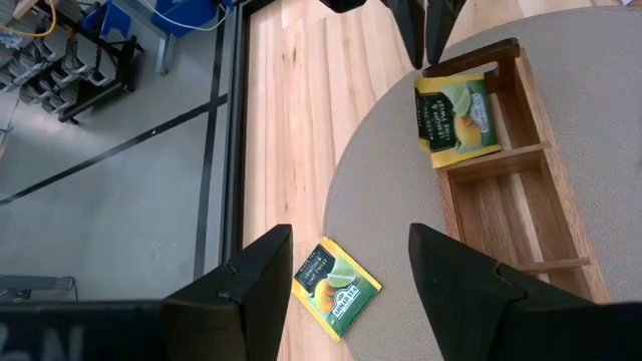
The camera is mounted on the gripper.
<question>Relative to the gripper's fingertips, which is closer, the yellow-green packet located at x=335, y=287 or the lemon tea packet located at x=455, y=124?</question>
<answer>The lemon tea packet.</answer>
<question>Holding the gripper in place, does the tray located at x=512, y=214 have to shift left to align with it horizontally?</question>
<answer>Yes.</answer>
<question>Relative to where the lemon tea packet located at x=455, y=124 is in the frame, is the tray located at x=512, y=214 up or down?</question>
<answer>Down.</answer>
